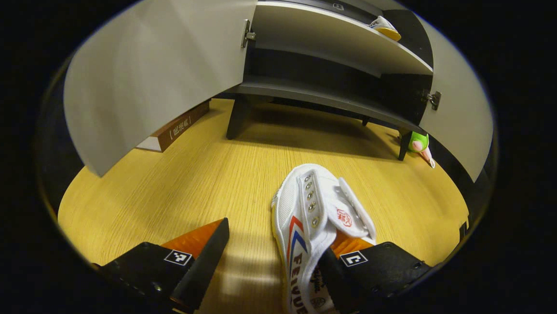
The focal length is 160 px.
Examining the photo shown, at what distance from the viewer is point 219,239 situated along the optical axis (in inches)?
4.29

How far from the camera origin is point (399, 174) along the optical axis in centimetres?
28.3

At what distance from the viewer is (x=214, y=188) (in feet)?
0.62

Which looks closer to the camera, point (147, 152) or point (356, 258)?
point (356, 258)

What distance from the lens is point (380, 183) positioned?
0.812 feet

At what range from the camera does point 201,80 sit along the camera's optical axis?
110 mm

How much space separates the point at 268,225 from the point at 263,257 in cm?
4.3

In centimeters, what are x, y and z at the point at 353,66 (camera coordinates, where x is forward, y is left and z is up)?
(38.9, -25.7, 34.2)

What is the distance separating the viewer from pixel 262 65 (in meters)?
0.40

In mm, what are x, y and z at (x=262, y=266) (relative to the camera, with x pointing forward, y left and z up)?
(115, 14, -121)

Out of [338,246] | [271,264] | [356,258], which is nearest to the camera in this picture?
[356,258]

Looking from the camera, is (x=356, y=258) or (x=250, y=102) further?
(x=250, y=102)

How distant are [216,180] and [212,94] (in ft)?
0.42

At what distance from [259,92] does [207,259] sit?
0.25 meters

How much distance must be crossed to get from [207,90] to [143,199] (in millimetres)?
180

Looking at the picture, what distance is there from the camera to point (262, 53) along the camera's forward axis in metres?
0.37

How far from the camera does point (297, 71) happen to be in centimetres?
41.7

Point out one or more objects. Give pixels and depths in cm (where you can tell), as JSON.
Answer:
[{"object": "open shoe cabinet", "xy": [322, 96], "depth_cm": 23.8}, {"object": "brown book", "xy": [177, 127], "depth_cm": 26.1}, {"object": "white shoe", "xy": [319, 217]}, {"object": "green toy", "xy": [417, 141]}, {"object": "wooden floor", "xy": [182, 183], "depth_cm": 18.2}]
